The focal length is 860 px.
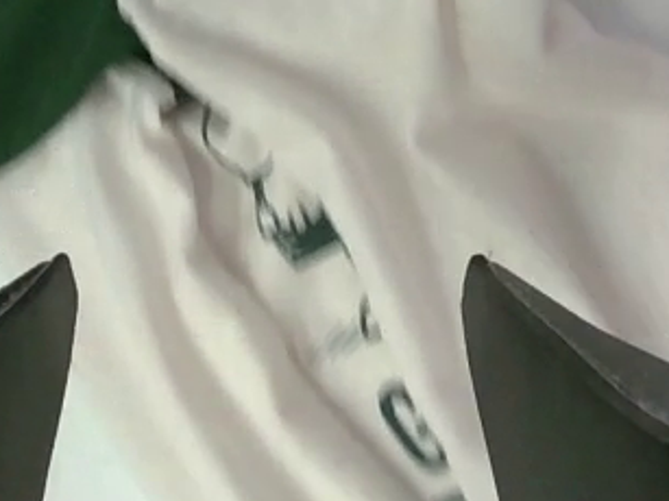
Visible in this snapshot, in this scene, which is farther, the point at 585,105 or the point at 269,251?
the point at 269,251

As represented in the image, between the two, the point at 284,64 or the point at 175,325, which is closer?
the point at 284,64

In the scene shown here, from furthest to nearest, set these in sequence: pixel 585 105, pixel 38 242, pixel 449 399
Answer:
pixel 38 242 → pixel 449 399 → pixel 585 105

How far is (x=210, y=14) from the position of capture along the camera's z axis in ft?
0.904

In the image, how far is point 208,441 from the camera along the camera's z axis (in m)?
0.298

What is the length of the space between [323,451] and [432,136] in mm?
112

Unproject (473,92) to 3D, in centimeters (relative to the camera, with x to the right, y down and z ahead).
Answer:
(4.3, -4.9, 26.3)

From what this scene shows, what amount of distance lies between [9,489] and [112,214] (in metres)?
0.191

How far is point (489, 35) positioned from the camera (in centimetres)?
25.9

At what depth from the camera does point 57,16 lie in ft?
0.920

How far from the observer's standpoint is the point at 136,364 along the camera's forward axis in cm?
30.2

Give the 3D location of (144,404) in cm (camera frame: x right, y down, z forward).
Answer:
(-6.7, 5.4, 30.3)

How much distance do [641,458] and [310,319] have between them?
208 mm

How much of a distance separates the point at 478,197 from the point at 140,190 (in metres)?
0.115

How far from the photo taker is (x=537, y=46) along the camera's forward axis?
10.09 inches

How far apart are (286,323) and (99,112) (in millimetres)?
98

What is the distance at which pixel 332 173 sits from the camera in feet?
0.907

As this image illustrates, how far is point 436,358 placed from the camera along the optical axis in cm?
28.0

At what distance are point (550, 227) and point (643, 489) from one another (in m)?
0.190

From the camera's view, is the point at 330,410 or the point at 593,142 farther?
the point at 330,410

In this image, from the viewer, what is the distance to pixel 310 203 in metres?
0.280

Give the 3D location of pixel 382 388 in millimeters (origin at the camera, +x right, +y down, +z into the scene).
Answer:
(15, 45, 286)

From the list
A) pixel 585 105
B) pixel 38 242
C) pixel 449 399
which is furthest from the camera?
pixel 38 242
